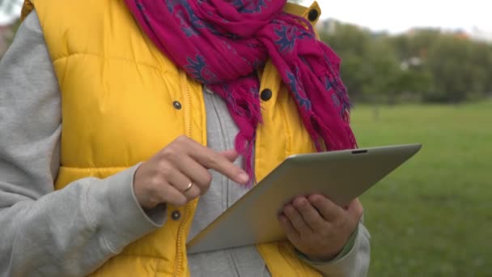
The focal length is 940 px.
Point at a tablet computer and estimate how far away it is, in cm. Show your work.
Position in the image: (295, 183)
Endpoints: (187, 245), (420, 144)
Span in pixels = sqrt((420 - 187)**2 + (245 - 144)**2) = 254 px
Actual span ~ 27.5 cm
Distance from the camera = focal length * actual span / span in pixels = 940 * 27.5 / 254 = 101.8 cm
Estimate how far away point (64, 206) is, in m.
1.001
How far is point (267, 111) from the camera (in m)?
1.126
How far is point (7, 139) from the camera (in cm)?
103.0
